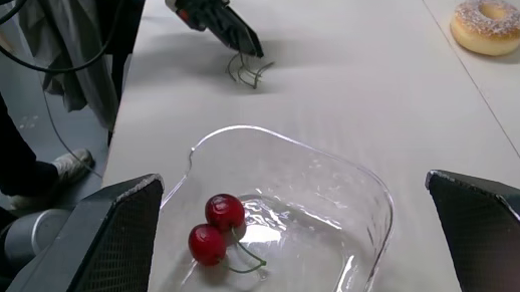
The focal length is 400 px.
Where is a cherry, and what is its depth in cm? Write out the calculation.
Location: (206, 243)
Edges: (207, 225), (207, 265)
Size in pixels = 265 - 225 = 40 px
Actual size ≈ 2.9 cm
Depth = focal length · actual size / size in pixels = 400 · 2.9 / 40 = 29.0 cm
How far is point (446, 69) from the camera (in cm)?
43.8
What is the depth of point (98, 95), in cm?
115.7
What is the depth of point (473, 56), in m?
0.45
